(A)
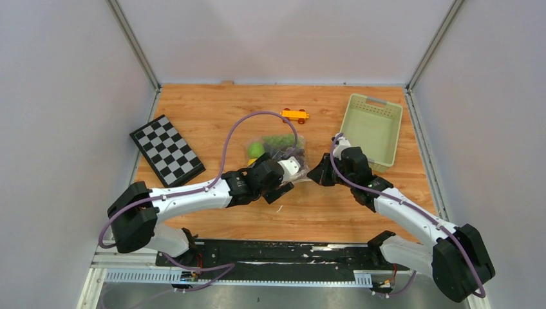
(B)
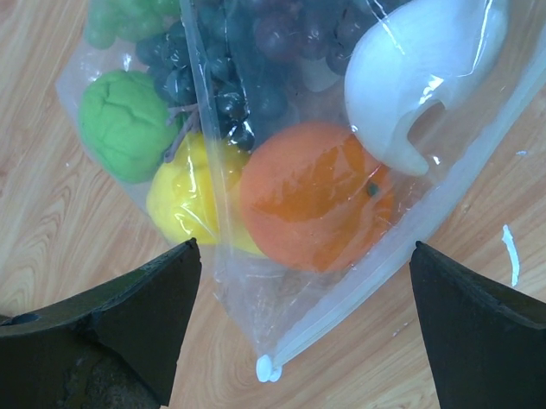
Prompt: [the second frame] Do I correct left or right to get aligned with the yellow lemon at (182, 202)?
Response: Hmm, left.

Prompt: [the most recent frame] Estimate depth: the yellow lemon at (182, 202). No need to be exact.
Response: Depth: 19 centimetres.

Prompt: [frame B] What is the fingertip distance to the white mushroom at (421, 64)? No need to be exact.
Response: About 8 centimetres from the white mushroom at (421, 64).

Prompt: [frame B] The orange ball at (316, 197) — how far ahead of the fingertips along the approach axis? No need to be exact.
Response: It's 2 centimetres.

